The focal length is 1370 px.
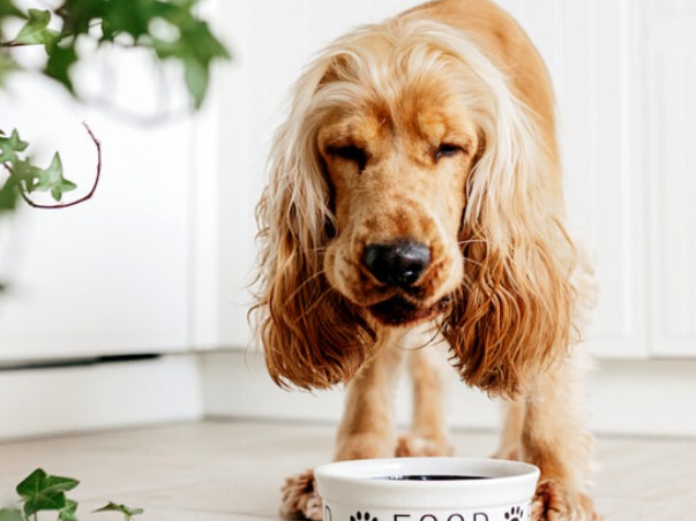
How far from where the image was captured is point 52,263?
9.02ft

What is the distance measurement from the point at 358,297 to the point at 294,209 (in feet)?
0.73

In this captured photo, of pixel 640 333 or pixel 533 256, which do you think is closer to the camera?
pixel 533 256

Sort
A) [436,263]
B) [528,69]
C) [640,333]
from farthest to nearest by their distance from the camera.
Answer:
1. [640,333]
2. [528,69]
3. [436,263]

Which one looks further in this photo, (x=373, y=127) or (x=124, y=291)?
(x=124, y=291)

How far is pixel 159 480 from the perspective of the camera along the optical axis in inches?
85.0

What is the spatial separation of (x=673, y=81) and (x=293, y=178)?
1.25m

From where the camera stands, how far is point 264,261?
1875 mm

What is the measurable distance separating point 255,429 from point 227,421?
211 millimetres

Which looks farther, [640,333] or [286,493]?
[640,333]

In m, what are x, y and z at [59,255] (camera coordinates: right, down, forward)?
(-0.58, -0.01, 2.76)

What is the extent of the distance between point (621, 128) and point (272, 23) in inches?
34.6

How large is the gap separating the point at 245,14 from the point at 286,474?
1.35 m

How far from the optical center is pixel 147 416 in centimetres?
312

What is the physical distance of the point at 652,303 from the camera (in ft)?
9.06

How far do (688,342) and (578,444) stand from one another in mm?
956

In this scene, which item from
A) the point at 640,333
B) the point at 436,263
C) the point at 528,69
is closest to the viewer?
the point at 436,263

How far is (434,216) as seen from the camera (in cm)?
164

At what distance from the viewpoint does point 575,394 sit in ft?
6.22

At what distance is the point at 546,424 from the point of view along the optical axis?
1844 mm

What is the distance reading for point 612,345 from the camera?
9.15 feet

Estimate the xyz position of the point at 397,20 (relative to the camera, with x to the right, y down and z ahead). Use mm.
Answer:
(69, -332, 1884)

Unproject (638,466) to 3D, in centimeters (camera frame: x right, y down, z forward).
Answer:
(50, 35, 235)
